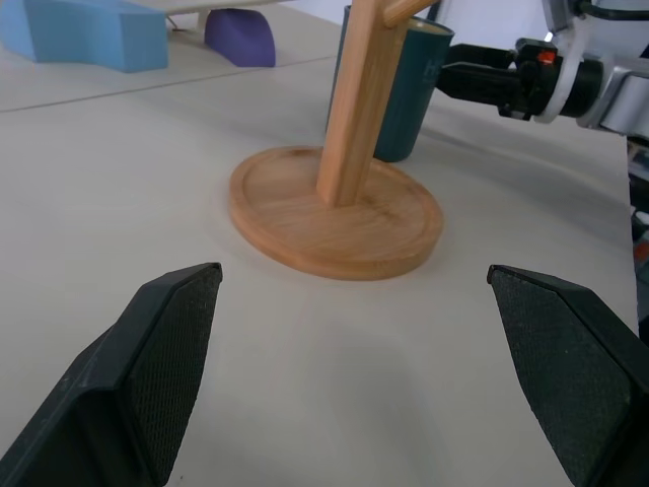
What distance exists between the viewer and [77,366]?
0.061 metres

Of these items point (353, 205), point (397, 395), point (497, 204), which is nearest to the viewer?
point (397, 395)

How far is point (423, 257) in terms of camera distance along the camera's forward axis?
8.68 inches

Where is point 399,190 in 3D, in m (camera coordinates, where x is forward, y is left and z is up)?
(0.263, -0.049, 0.036)

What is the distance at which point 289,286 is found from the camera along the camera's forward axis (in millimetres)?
192

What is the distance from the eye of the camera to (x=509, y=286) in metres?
0.094

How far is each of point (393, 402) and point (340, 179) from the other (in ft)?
0.396

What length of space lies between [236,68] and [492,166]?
28.7cm

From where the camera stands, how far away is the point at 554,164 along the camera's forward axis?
38.9cm

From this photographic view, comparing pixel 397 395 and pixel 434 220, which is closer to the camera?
pixel 397 395

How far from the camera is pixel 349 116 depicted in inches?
7.76

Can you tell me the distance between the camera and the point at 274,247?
20.0 cm

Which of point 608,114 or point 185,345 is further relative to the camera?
point 608,114

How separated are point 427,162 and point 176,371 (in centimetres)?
29.7

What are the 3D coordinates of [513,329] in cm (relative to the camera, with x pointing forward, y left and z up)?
(9.2, -4.4, -2.0)

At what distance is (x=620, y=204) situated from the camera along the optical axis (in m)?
0.345

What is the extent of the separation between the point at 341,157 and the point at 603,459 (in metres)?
0.172

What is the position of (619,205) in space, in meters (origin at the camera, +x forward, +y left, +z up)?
(0.344, -0.257, 0.034)

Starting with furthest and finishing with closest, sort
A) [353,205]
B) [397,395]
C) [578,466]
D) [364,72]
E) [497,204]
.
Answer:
[497,204] → [353,205] → [364,72] → [397,395] → [578,466]

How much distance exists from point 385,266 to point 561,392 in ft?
0.434

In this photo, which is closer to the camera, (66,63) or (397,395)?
(397,395)

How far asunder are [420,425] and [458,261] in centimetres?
12.0

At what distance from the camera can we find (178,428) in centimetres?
7.5
